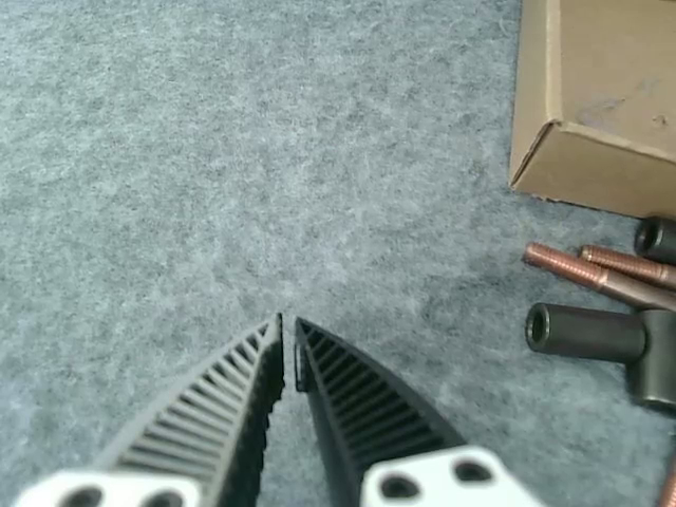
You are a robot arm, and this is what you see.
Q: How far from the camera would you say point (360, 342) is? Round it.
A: 0.17 meters
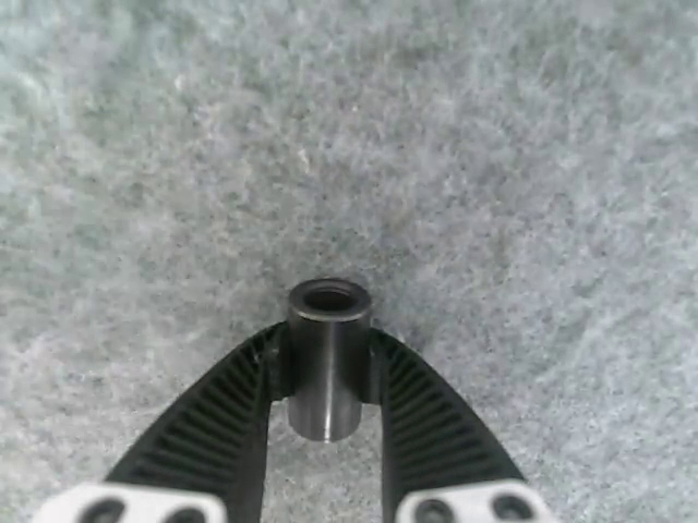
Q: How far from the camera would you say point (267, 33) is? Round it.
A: 0.10 meters
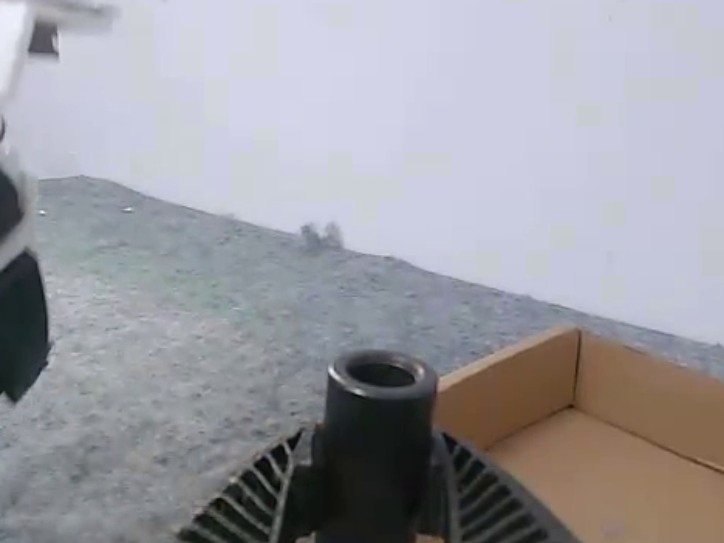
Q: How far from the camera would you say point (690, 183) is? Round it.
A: 0.39 meters
